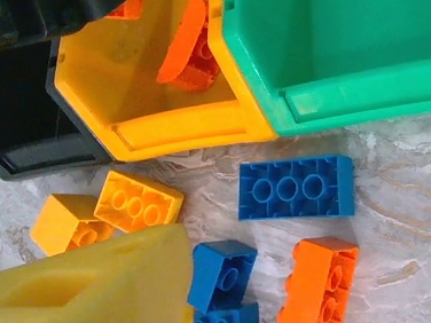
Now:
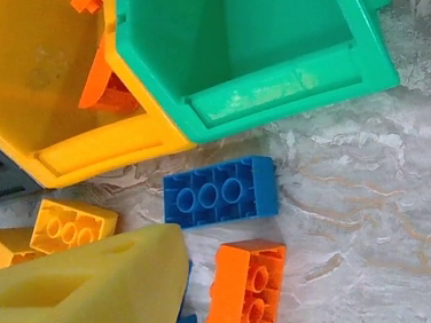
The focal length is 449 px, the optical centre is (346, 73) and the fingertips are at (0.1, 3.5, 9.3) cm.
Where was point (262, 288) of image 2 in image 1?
[336, 287]
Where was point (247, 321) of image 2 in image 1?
[320, 318]
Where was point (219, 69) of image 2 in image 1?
[303, 63]
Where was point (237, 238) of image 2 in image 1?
[311, 234]
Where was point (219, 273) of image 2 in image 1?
[298, 268]
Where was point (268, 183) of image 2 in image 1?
[349, 183]
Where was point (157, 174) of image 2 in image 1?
[225, 159]
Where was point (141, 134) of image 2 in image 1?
[225, 120]
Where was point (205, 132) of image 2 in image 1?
[293, 125]
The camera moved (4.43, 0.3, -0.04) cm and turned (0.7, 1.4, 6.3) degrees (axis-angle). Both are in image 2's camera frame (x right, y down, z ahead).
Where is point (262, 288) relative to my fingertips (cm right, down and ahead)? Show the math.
Match in image 1: (336, 287)
Lens distortion: small
With the camera's turn undone = (336, 287) rotated by (-0.7, -1.4, -6.3) degrees = (349, 294)
Disparity in x = 349 - 262 = 87 px
Pixels from centre = 349 - 346 = 3 px
Depth = (focal length × move right - pixels from centre × move ahead) / disparity = (449 × 4.43 - 3 × (-0.04)) / 87 = (1989.07 - (-0.12)) / 87 = 1989.19 / 87 = 22.9 cm
Right of the camera = (x - centre x) × depth / focal length = (262 - 346) × 22.9 / 449 = -4.3 cm
Down from the camera = (y - centre y) × depth / focal length = (288 - 73) × 22.9 / 449 = 11.0 cm
From the fingertips = (right, down, depth) - fingertips = (-4.3, 11.0, 22.9) - (0.1, 3.5, 9.3) = (-4.4, 7.5, 13.6) cm
If I closed now, would that point be between the fingertips? no
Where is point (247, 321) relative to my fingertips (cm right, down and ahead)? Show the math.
Match in image 1: (320, 318)
Lens distortion: small
With the camera's turn undone = (320, 318) rotated by (-0.7, -1.4, -6.3) degrees = (336, 327)
Disparity in x = 336 - 247 = 89 px
Pixels from centre = 336 - 346 = -10 px
Depth = (focal length × move right - pixels from centre × move ahead) / disparity = (449 × 4.43 - (-10) × (-0.04)) / 89 = (1989.07 - 0.4) / 89 = 1988.67 / 89 = 22.3 cm
Right of the camera = (x - centre x) × depth / focal length = (247 - 346) × 22.3 / 449 = -4.9 cm
Down from the camera = (y - centre y) × depth / focal length = (321 - 73) × 22.3 / 449 = 12.3 cm
From the fingertips = (right, down, depth) - fingertips = (-4.9, 12.3, 22.3) - (0.1, 3.5, 9.3) = (-5.0, 8.8, 13.0) cm
If I closed now, would that point be between the fingertips? no
